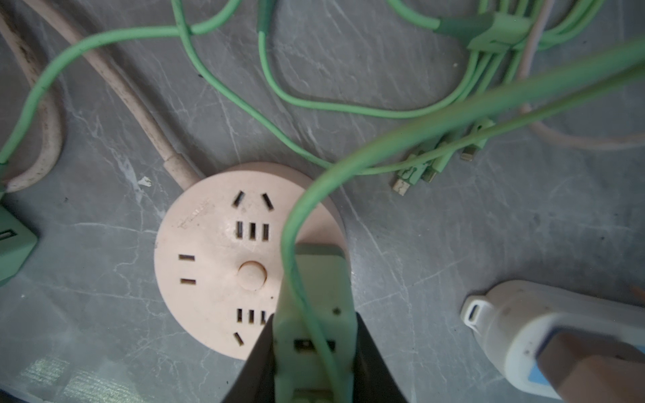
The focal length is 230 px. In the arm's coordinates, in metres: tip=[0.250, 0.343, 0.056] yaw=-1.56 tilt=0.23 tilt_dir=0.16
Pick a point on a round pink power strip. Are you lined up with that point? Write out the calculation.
Round pink power strip: pixel (216, 272)
Where the gripper would land: (316, 325)
Gap right in the image ≈ -0.051 m
Gap up in the image ≈ 0.010 m
Image right, in the arm's axes = (cos(yaw), sin(yaw)) = (cos(-1.56), sin(-1.56)) = (0.011, -1.000)
Image up, in the arm's axes = (-sin(yaw), cos(yaw)) = (1.000, 0.011)
Move = gap right × image right + gap up × image up = -0.051 × (0.011, -1.000) + 0.010 × (1.000, 0.011) = (0.009, 0.051) m
Target = tip + move = (0.250, 0.343) + (0.009, 0.051) = (0.259, 0.394) m
Distance to move = √(0.009² + 0.051²) = 0.052 m
Lined up (within 0.02 m)? 0.052 ≥ 0.02, so no
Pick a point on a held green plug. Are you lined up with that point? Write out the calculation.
Held green plug: pixel (314, 289)
Where the gripper would land: (316, 325)
Gap right in the image ≈ 0.000 m
Gap up in the image ≈ 0.025 m
Image right, in the arm's axes = (cos(yaw), sin(yaw)) = (cos(-1.56), sin(-1.56)) = (0.011, -1.000)
Image up, in the arm's axes = (-sin(yaw), cos(yaw)) = (1.000, 0.011)
Move = gap right × image right + gap up × image up = 0.000 × (0.011, -1.000) + 0.025 × (1.000, 0.011) = (0.025, 0.000) m
Target = tip + move = (0.250, 0.343) + (0.025, 0.000) = (0.275, 0.343) m
Distance to move = √(0.025² + 0.000²) = 0.025 m
Lined up (within 0.02 m)? 0.025 ≥ 0.02, so no
